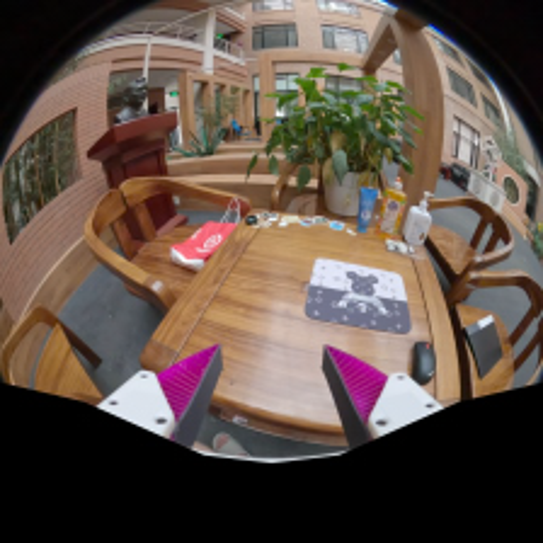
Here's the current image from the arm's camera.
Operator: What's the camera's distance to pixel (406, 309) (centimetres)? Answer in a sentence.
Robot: The camera is separated from pixel (406, 309) by 43.1 cm.
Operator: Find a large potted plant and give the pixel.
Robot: (335, 122)
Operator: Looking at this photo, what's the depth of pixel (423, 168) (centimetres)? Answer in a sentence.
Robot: The camera sees pixel (423, 168) at a depth of 123.4 cm.
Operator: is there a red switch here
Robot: No.
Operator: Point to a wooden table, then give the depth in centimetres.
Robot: (255, 304), 46.2 cm
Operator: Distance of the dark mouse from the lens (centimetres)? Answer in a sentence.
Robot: From the viewpoint of this photo, the dark mouse is 30.2 cm away.
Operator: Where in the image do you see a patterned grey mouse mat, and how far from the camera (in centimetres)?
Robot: (359, 296), 46.9 cm
